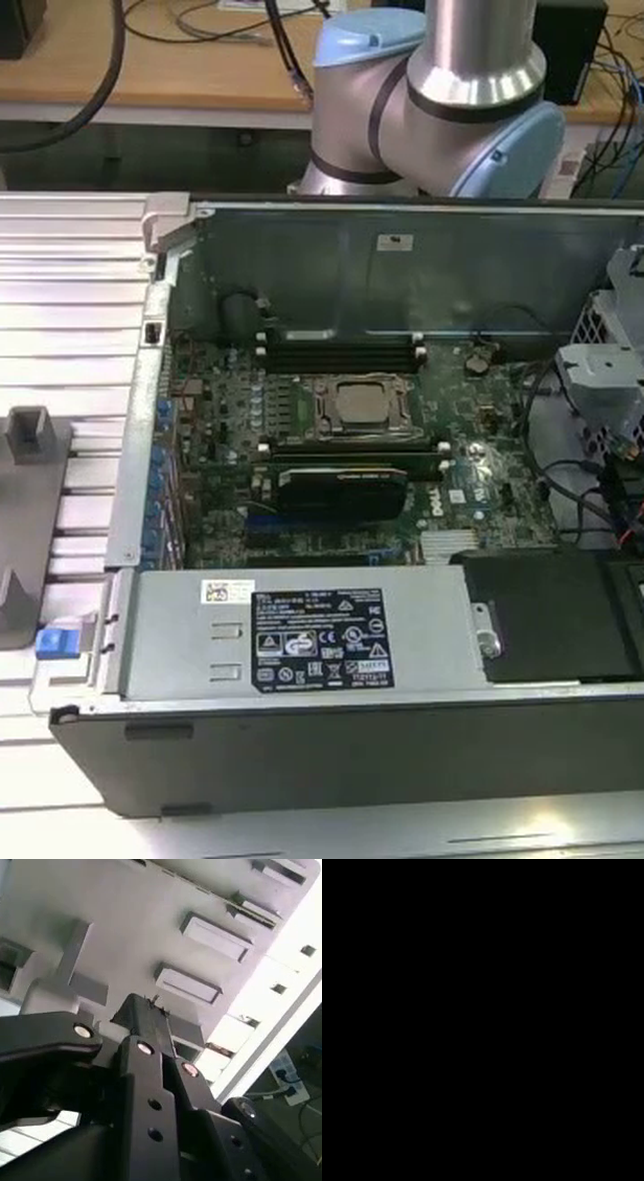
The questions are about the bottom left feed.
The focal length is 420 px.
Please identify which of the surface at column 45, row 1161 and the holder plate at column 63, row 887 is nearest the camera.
It's the surface at column 45, row 1161.
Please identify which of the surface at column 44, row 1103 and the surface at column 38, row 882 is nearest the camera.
It's the surface at column 44, row 1103.
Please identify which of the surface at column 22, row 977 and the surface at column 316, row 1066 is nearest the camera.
It's the surface at column 22, row 977.
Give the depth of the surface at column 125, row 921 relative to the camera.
The depth is 340 mm.
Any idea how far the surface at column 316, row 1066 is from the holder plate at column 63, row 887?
Close to 1267 mm.
